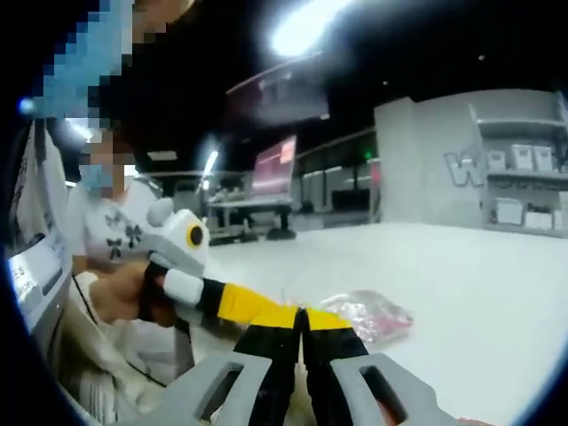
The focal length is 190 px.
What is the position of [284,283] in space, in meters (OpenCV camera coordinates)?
(-0.017, 0.093, 0.272)

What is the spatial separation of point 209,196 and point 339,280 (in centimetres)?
469.3

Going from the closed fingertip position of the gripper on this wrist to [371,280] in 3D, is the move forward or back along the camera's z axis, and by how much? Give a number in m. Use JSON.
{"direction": "forward", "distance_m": 0.144}

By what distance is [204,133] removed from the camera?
3.44m

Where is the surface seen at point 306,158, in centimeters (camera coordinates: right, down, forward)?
(29.1, -170.5, 489.2)

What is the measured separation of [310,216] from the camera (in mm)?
2525

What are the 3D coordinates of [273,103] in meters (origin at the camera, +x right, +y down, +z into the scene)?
(-0.098, -0.526, 0.717)

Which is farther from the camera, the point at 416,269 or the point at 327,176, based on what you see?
the point at 327,176

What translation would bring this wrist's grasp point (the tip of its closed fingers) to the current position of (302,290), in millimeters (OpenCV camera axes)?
(-3, 39, 119)

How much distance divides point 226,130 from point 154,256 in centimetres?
92.2

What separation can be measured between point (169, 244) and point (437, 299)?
311 mm

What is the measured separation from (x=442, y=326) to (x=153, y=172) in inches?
206.20

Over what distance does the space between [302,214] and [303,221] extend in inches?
5.20

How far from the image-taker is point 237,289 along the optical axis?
0.13 meters

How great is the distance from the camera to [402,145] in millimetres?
2544

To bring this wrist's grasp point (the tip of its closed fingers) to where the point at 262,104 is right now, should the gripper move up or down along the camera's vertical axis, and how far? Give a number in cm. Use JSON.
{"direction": "up", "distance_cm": 60.2}

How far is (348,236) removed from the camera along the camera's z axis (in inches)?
26.27

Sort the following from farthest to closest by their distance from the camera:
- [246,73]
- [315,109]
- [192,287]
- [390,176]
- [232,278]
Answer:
1. [390,176]
2. [246,73]
3. [315,109]
4. [232,278]
5. [192,287]

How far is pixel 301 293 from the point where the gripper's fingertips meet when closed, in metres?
0.12

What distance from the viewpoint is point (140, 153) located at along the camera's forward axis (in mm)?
3292

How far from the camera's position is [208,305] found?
0.422 feet

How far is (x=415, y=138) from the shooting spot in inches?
91.89

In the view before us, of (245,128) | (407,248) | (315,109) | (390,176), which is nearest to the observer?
(407,248)

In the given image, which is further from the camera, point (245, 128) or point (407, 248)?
point (245, 128)

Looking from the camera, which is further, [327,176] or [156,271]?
[327,176]

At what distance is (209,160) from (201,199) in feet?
3.29

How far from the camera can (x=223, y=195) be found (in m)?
4.43
